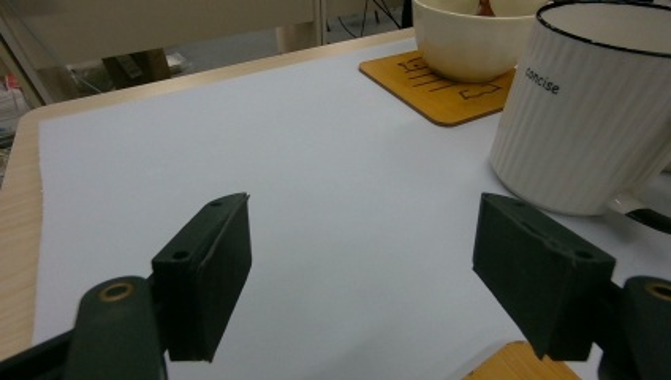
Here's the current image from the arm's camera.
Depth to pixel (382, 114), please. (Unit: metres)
It's roughly 0.291m from the lens.
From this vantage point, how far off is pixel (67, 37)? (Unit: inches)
49.4in or so.
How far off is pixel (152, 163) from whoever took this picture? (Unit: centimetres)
Maybe 24.4cm.
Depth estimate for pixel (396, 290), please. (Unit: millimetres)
About 167mm.
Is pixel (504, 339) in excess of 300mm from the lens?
No.
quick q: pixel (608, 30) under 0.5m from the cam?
Yes.
